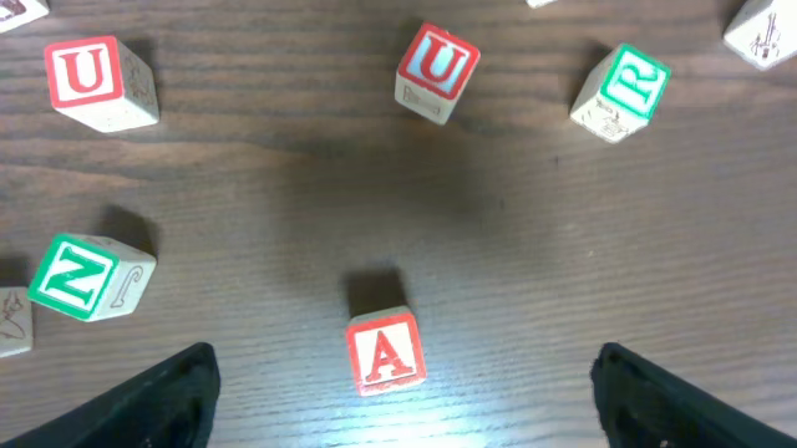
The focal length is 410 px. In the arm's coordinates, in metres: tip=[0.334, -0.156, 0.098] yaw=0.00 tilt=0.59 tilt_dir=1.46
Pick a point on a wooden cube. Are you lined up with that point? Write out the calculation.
Wooden cube: pixel (760, 32)
Where the gripper would land: (385, 328)
Offset right in the image ~ 0.195 m
Offset up in the image ~ 0.150 m
Image right, in the arm's axes = (cos(yaw), sin(yaw)) = (cos(0.00), sin(0.00)) = (1.000, 0.000)
Image up, in the arm's axes = (-sin(yaw), cos(yaw)) = (0.000, 1.000)
Move = offset right * image right + offset up * image up = 0.195 * (1.000, 0.000) + 0.150 * (0.000, 1.000) = (0.195, 0.150) m
Goal = tip + move = (0.334, -0.156) + (0.195, 0.150) = (0.529, -0.006) m
Length of the move = sqrt(0.195**2 + 0.150**2) = 0.246 m
Lined up (within 0.02 m)? 0.246 >= 0.02, so no
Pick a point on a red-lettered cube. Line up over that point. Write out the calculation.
Red-lettered cube: pixel (386, 349)
Where the gripper would land: (385, 328)
Offset right in the image ~ 0.001 m
Offset up in the image ~ -0.009 m
Image right, in the arm's axes = (cos(yaw), sin(yaw)) = (cos(0.00), sin(0.00)) = (1.000, 0.000)
Image up, in the arm's axes = (-sin(yaw), cos(yaw)) = (0.000, 1.000)
Move = offset right * image right + offset up * image up = 0.001 * (1.000, 0.000) + (-0.009) * (0.000, 1.000) = (0.001, -0.009) m
Goal = tip + move = (0.334, -0.156) + (0.001, -0.009) = (0.335, -0.165) m
Length of the move = sqrt(0.001**2 + (-0.009)**2) = 0.009 m
Already lined up (within 0.02 m)? 0.009 < 0.02, so yes
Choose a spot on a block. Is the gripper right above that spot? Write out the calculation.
Block: pixel (101, 80)
Where the gripper would land: (385, 328)
Offset right in the image ~ -0.126 m
Offset up in the image ~ 0.105 m
Image right, in the arm's axes = (cos(yaw), sin(yaw)) = (cos(0.00), sin(0.00)) = (1.000, 0.000)
Image up, in the arm's axes = (-sin(yaw), cos(yaw)) = (0.000, 1.000)
Move = offset right * image right + offset up * image up = -0.126 * (1.000, 0.000) + 0.105 * (0.000, 1.000) = (-0.126, 0.105) m
Goal = tip + move = (0.334, -0.156) + (-0.126, 0.105) = (0.208, -0.051) m
Length of the move = sqrt((-0.126)**2 + 0.105**2) = 0.164 m
Lined up (within 0.02 m)? 0.164 >= 0.02, so no
